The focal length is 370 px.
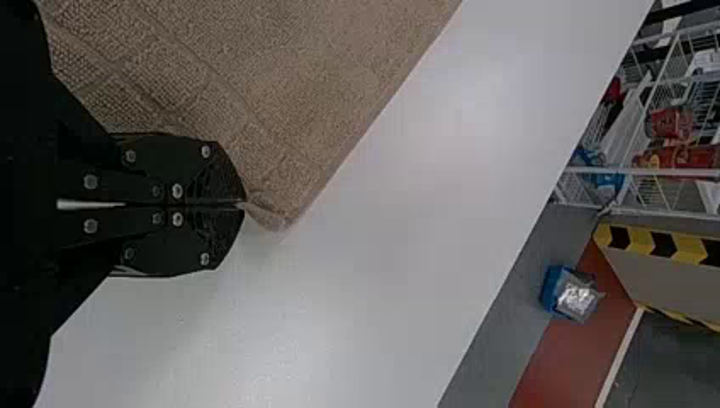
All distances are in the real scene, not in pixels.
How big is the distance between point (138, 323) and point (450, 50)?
26.9 cm

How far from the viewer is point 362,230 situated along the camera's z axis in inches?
9.92

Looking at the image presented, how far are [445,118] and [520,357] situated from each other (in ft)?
5.984

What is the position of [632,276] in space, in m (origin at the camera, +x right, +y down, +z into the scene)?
(1.516, 0.419, 2.075)

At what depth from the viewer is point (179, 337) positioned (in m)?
0.198

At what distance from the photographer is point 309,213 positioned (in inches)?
9.08

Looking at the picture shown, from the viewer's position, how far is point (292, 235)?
226 millimetres

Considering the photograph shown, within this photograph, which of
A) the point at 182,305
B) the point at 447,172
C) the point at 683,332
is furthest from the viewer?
the point at 683,332

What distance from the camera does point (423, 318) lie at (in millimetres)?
289

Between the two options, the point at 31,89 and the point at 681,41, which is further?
the point at 681,41

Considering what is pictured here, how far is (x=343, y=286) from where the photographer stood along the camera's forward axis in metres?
0.249

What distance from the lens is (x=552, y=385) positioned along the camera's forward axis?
195.4 centimetres

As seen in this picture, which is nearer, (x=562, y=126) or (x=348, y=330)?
(x=348, y=330)

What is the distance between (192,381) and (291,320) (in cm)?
6.2

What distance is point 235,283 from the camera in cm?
21.1

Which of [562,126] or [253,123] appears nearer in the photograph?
[253,123]

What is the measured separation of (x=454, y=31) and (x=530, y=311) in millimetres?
1786

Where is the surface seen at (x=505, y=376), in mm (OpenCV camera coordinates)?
(655, 817, 1719)

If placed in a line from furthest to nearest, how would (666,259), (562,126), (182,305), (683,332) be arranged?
1. (683,332)
2. (666,259)
3. (562,126)
4. (182,305)

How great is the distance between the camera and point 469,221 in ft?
1.004

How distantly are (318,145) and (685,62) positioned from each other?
279.0 cm

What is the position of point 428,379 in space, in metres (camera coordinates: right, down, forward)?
(0.051, 0.145, 0.299)

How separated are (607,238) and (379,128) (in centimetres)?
216.0
